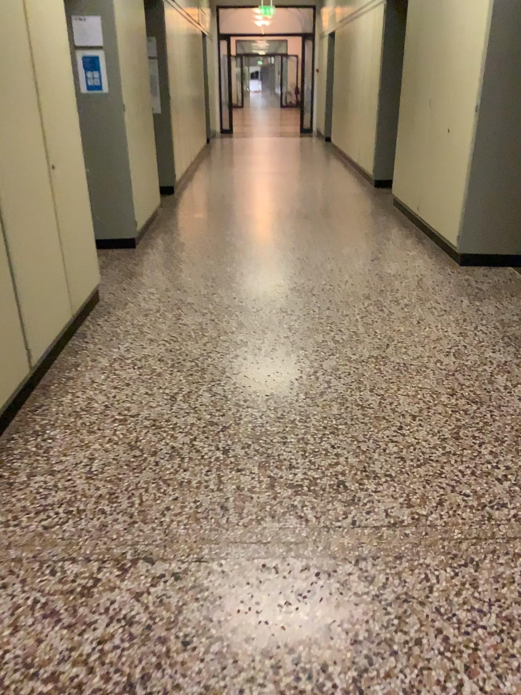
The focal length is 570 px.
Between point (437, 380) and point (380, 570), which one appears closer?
point (380, 570)

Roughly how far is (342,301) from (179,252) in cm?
164

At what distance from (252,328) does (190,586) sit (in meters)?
1.89

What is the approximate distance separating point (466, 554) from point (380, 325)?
1782 millimetres

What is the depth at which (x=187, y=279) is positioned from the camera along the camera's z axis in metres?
4.18

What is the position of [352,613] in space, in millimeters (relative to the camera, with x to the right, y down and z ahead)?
(260, 762, 1602)

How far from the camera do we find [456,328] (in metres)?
3.36

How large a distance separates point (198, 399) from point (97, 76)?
316 centimetres

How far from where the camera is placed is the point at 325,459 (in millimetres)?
2248

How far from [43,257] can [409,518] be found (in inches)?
80.5

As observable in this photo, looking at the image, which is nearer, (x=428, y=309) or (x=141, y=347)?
(x=141, y=347)

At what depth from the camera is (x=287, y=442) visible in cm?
235

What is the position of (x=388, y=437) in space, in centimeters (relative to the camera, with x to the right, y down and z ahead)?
(53, 40, 238)

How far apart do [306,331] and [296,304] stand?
16.6 inches

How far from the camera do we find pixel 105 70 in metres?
4.56

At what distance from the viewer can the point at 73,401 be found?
2.62 metres

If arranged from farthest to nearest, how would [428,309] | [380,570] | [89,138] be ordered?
[89,138]
[428,309]
[380,570]

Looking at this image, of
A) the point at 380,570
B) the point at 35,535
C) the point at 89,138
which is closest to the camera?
the point at 380,570

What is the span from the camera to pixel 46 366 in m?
2.89

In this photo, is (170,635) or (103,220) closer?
(170,635)

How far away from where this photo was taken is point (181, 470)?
7.17ft

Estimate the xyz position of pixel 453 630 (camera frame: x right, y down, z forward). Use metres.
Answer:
(0.52, 0.78, 1.56)

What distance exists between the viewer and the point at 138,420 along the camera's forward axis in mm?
2486
